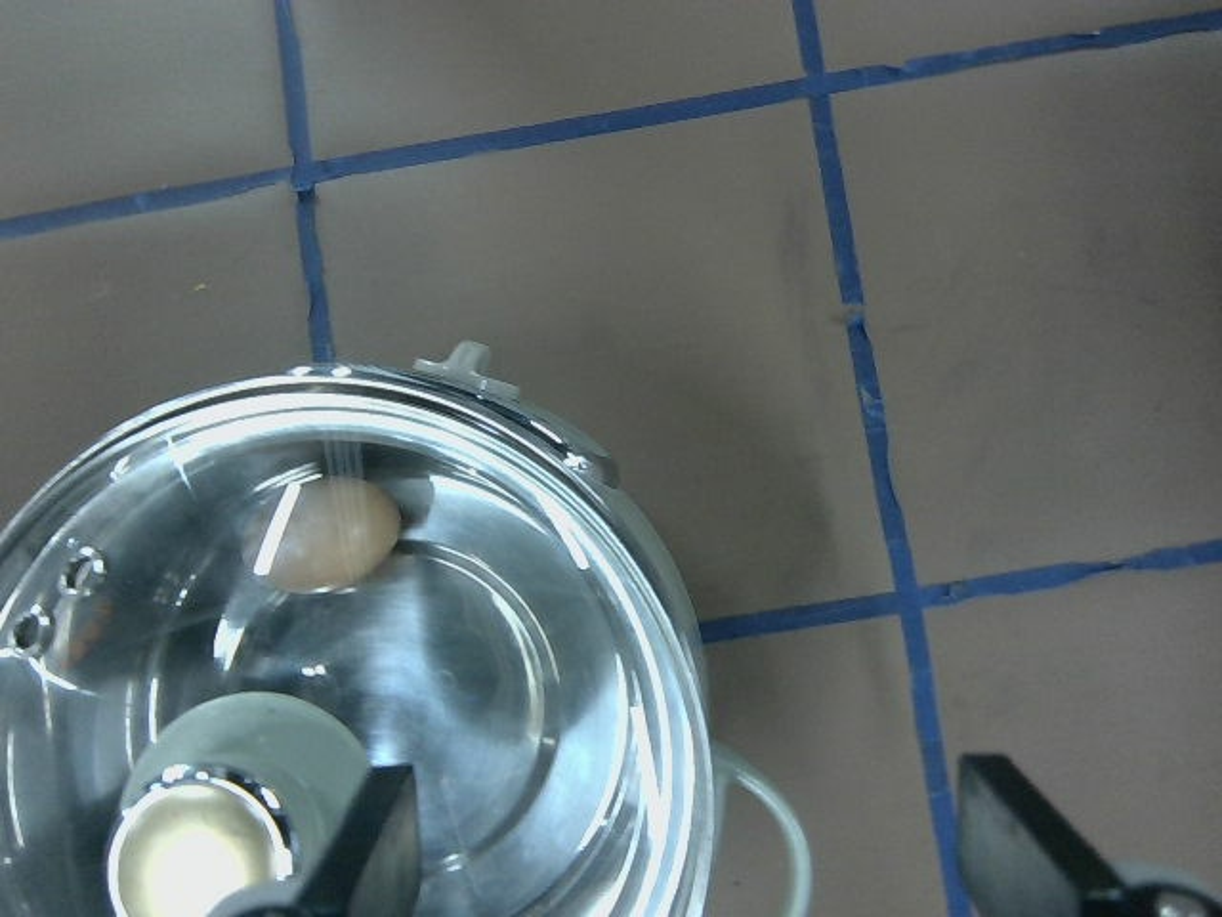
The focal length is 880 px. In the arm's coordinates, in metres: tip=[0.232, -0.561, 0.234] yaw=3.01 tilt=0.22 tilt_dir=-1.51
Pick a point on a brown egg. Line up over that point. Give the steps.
Brown egg: pixel (325, 535)
Going straight down, the gripper lands at: (673, 701)
Gap right in the image ~ -0.128 m
Gap up in the image ~ 0.054 m
Image right, in the arm's axes = (cos(yaw), sin(yaw)) = (cos(3.01), sin(3.01)) = (-0.991, 0.131)
Image up, in the arm's axes = (-sin(yaw), cos(yaw)) = (-0.131, -0.991)
Move = gap right * image right + gap up * image up = -0.128 * (-0.991, 0.131) + 0.054 * (-0.131, -0.991) = (0.120, -0.070) m
Goal = tip + move = (0.232, -0.561) + (0.120, -0.070) = (0.352, -0.631) m
Distance to move = sqrt(0.120**2 + (-0.070)**2) = 0.139 m
Lined up to begin with (within 0.02 m)? 0.139 >= 0.02, so no
